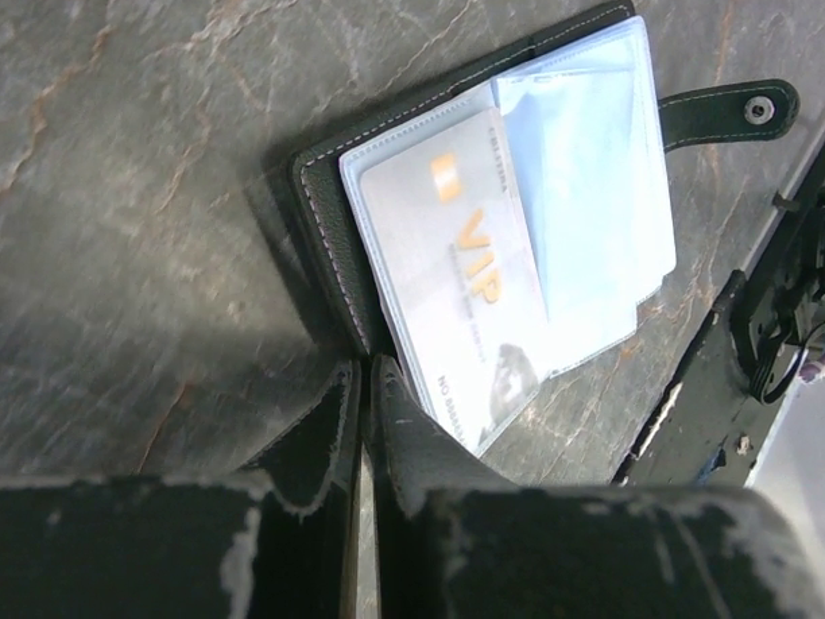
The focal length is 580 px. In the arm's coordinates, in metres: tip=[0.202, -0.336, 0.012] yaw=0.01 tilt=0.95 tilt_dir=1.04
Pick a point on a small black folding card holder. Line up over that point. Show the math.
Small black folding card holder: at (735, 112)
Spot straight below the gripper: (353, 366)
Error right in the image ≈ 0.156 m
Error up in the image ≈ 0.078 m
Image right, in the arm's axes = (cos(yaw), sin(yaw)) = (cos(0.01), sin(0.01)) = (1.000, 0.010)
Image up, in the arm's axes = (-sin(yaw), cos(yaw)) = (-0.010, 1.000)
Move = error right · image right + error up · image up = 0.156 · (1.000, 0.010) + 0.078 · (-0.010, 1.000) = (0.155, 0.080) m
Goal = tip + move = (0.202, -0.336) + (0.155, 0.080) = (0.357, -0.256) m
Length of the move = √(0.155² + 0.080²) = 0.174 m
Already lined up (within 0.02 m)? 0.174 ≥ 0.02, so no
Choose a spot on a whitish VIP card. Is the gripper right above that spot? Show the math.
Whitish VIP card: at (437, 193)
Spot straight below the gripper: (353, 366)
Error right in the image ≈ 0.019 m
Error up in the image ≈ 0.045 m
Image right, in the arm's axes = (cos(yaw), sin(yaw)) = (cos(0.01), sin(0.01)) = (1.000, 0.010)
Image up, in the arm's axes = (-sin(yaw), cos(yaw)) = (-0.010, 1.000)
Move = error right · image right + error up · image up = 0.019 · (1.000, 0.010) + 0.045 · (-0.010, 1.000) = (0.019, 0.045) m
Goal = tip + move = (0.202, -0.336) + (0.019, 0.045) = (0.221, -0.291) m
Length of the move = √(0.019² + 0.045²) = 0.049 m
Lined up (within 0.02 m)? 0.049 ≥ 0.02, so no
